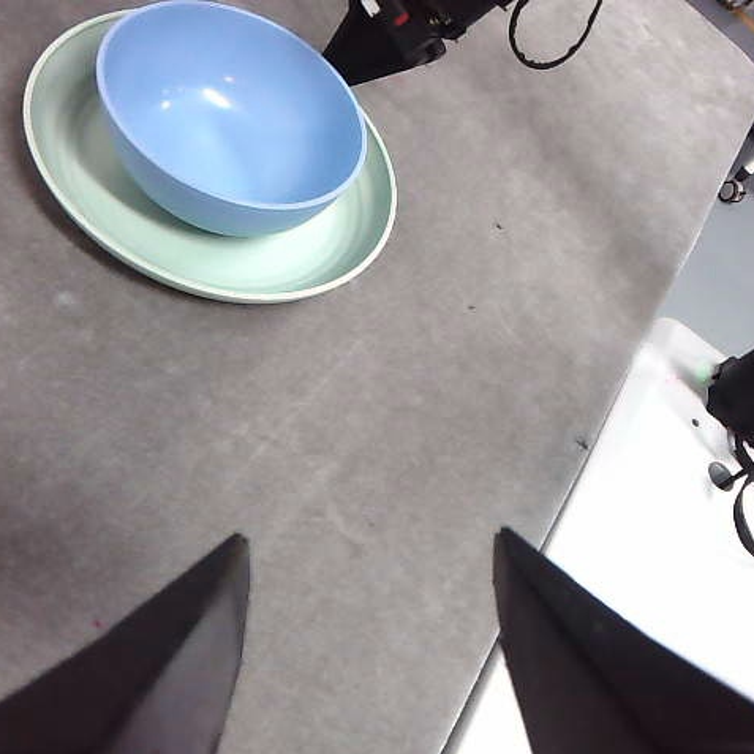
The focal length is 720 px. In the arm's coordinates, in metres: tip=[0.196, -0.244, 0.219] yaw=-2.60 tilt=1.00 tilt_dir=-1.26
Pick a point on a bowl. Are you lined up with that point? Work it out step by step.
Bowl: pixel (228, 111)
Where the gripper would land if lowered straight down: (202, 731)
Offset right in the picture ≈ -0.033 m (as if seen from straight overhead; perspective puts the point's pixel right of the landing spot)
Offset up in the picture ≈ 0.325 m
Picture right, in the arm's axes = (cos(yaw), sin(yaw)) = (cos(-2.60), sin(-2.60)) = (-0.857, -0.516)
Picture up, in the arm's axes = (-sin(yaw), cos(yaw)) = (0.516, -0.857)
Move = offset right · picture right + offset up · picture up = -0.033 · (-0.857, -0.516) + 0.325 · (0.516, -0.857) = (0.196, -0.261) m
Target = tip + move = (0.196, -0.244) + (0.196, -0.261) = (0.392, -0.505) m
Distance to move = √(0.196² + (-0.261)²) = 0.326 m
Lined up (within 0.02 m)? 0.326 ≥ 0.02, so no
